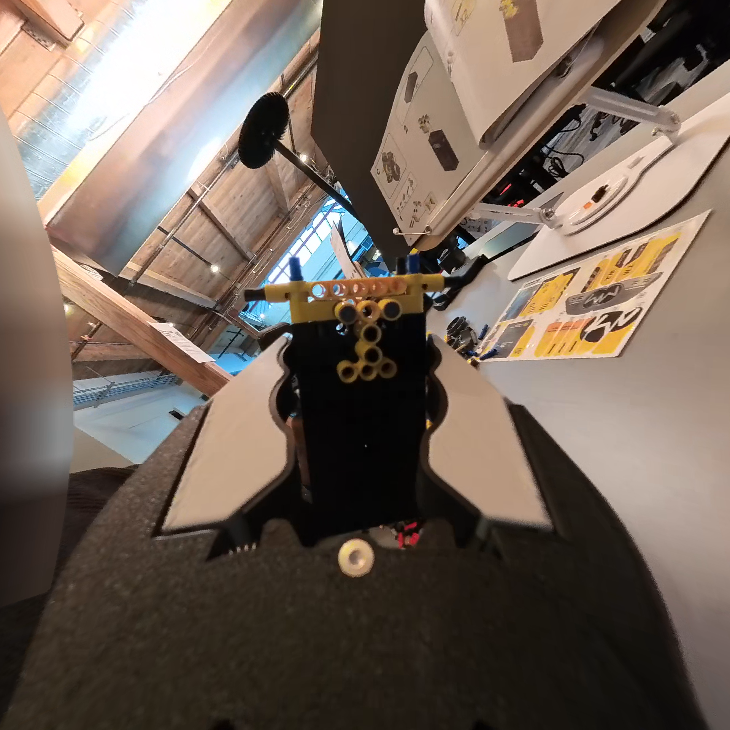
Q: Distance of the spot at pixel (364, 32) relative to the spot at pixel (480, 222) in metres? Digits only.
A: 3.78
Q: Would you say the spot at pixel (275, 70) is behind the spot at pixel (136, 266), depth-wise, from the camera's view? (Y/N)
A: N
Q: How far from the camera would you say the spot at pixel (364, 32) is in metres? Digits only.
A: 0.34
